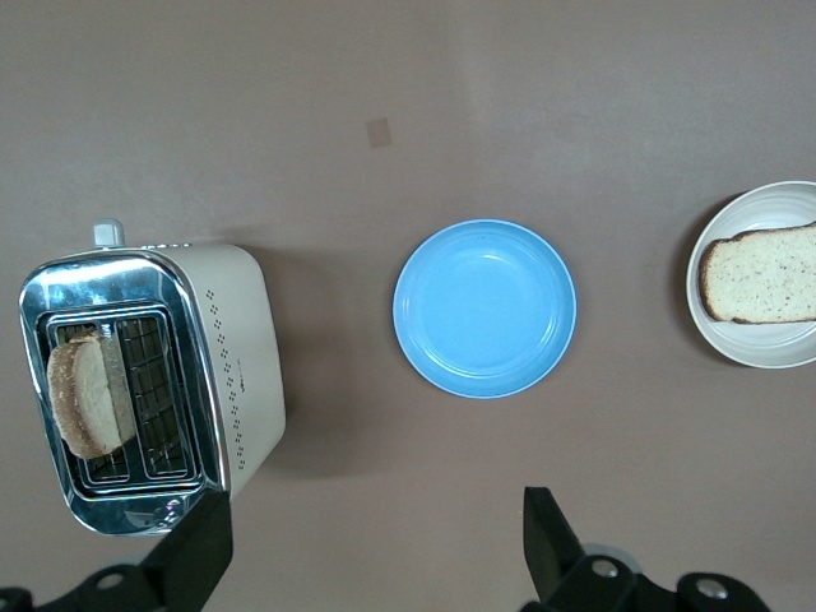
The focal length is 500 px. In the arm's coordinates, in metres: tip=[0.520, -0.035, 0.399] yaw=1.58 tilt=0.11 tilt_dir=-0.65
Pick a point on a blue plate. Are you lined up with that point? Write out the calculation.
Blue plate: pixel (483, 309)
Spot straight below the gripper: (427, 304)
Error right in the picture ≈ 0.062 m
Error up in the picture ≈ -0.007 m
Picture right, in the arm's axes = (cos(yaw), sin(yaw)) = (cos(1.58), sin(1.58)) = (-0.009, 1.000)
Picture up, in the arm's axes = (-sin(yaw), cos(yaw)) = (-1.000, -0.009)
Move = error right × picture right + error up × picture up = 0.062 × (-0.009, 1.000) + (-0.007) × (-1.000, -0.009) = (0.006, 0.062) m
New position = tip + move = (0.520, -0.035) + (0.006, 0.062) = (0.526, 0.027) m
Distance to move = √(0.006² + 0.062²) = 0.062 m
Lined up (within 0.02 m)? 0.062 ≥ 0.02, so no
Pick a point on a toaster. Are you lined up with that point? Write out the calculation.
Toaster: pixel (244, 370)
Spot straight below the gripper: (427, 304)
Error right in the picture ≈ -0.171 m
Error up in the picture ≈ -0.045 m
Picture right, in the arm's axes = (cos(yaw), sin(yaw)) = (cos(1.58), sin(1.58)) = (-0.009, 1.000)
Picture up, in the arm's axes = (-sin(yaw), cos(yaw)) = (-1.000, -0.009)
Move = error right × picture right + error up × picture up = -0.171 × (-0.009, 1.000) + (-0.045) × (-1.000, -0.009) = (0.047, -0.171) m
New position = tip + move = (0.520, -0.035) + (0.047, -0.171) = (0.567, -0.206) m
Distance to move = √(0.047² + (-0.171)²) = 0.177 m
Lined up (within 0.02 m)? 0.177 ≥ 0.02, so no
